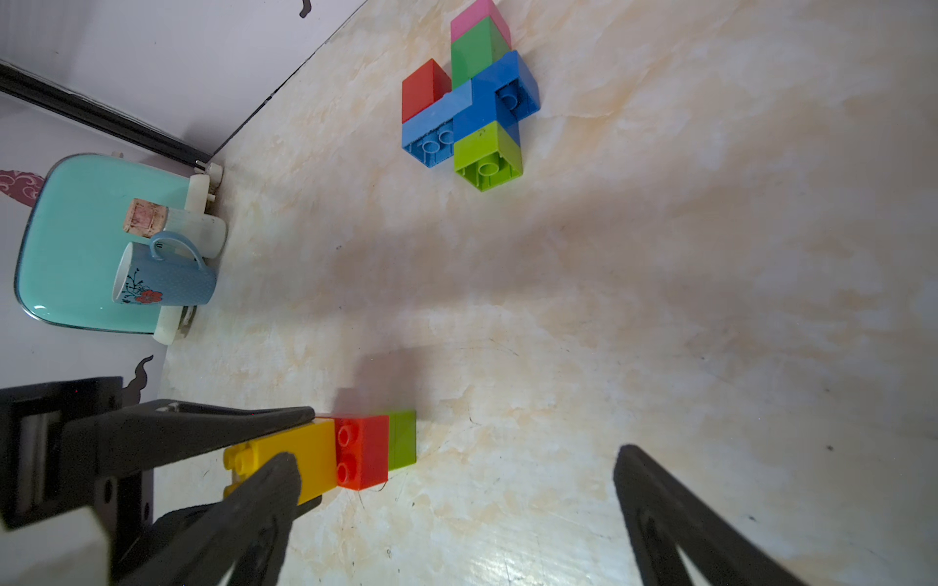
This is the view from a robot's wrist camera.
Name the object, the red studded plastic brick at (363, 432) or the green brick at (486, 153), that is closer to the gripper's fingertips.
red studded plastic brick
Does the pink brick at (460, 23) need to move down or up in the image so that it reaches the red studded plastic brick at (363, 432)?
down
